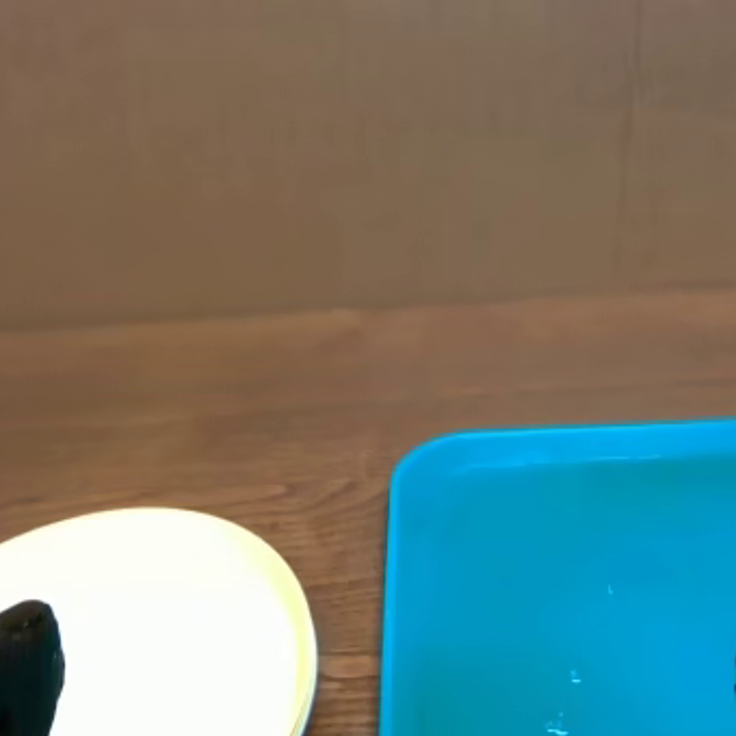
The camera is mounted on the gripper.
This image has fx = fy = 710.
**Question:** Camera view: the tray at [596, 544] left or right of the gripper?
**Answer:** right

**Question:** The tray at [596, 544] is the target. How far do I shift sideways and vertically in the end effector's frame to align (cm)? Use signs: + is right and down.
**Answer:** 9.4, 14.5

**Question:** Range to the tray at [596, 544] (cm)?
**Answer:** 34.2

